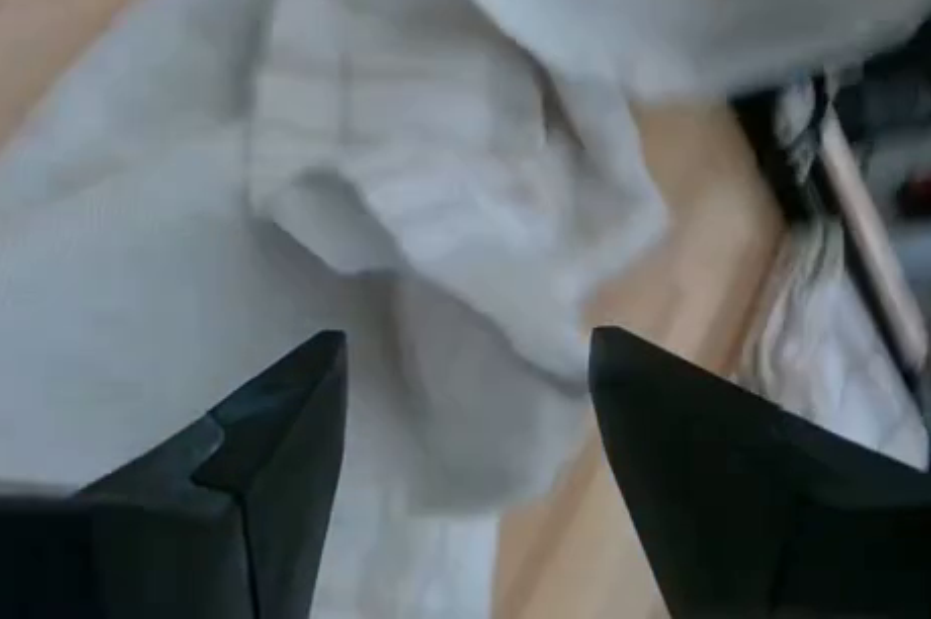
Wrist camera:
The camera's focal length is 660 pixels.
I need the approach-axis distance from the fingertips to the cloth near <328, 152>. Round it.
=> Roughly 11 cm.
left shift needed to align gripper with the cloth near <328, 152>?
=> Yes.
